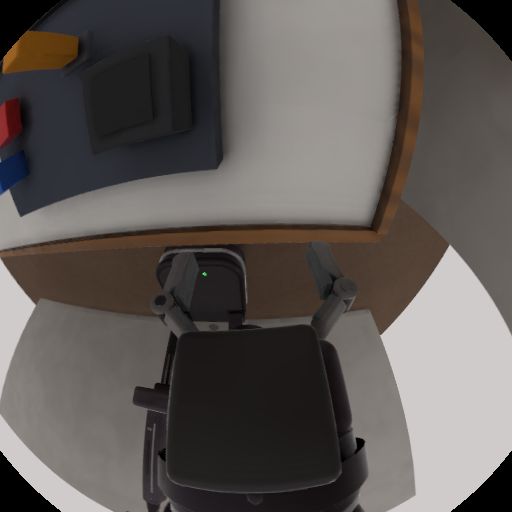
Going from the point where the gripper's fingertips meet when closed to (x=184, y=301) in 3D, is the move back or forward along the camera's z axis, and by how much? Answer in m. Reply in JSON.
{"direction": "back", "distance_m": 0.026}

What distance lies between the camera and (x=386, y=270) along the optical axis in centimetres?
137.2

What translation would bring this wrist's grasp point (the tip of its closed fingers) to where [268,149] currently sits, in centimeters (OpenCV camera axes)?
(1.6, -10.5, 5.2)

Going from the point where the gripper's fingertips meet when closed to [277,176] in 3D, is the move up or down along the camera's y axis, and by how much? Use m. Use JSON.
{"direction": "up", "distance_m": 0.083}

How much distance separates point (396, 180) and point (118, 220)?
35.1 cm

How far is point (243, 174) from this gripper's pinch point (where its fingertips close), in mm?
109

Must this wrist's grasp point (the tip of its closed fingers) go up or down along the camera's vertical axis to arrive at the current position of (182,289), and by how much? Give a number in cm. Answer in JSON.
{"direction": "down", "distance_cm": 1.8}

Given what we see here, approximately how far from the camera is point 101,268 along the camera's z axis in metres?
1.242

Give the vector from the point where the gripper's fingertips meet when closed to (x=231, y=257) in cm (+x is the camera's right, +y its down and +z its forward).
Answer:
(-11.8, 0.8, 83.0)

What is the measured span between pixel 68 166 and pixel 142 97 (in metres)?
0.141

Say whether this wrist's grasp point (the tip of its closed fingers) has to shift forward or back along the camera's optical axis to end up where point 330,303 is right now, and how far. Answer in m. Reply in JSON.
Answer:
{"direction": "back", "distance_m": 0.039}

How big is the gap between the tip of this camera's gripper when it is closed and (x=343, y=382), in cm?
8.9

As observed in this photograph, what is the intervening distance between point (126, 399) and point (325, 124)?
1938 mm

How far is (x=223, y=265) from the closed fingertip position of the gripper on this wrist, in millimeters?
785

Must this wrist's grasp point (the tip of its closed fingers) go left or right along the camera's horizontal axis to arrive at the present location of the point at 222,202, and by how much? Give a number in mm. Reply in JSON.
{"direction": "left", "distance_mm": 34}

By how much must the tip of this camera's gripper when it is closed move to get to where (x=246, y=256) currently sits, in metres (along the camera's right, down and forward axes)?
(-0.056, 0.004, 1.094)

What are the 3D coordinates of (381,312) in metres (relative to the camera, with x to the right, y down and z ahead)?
(1.447, 0.652, 1.846)

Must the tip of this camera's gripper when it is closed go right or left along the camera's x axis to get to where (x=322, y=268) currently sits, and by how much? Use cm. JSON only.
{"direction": "right", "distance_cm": 3.8}

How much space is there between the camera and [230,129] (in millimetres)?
157

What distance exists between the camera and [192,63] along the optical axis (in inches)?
3.34
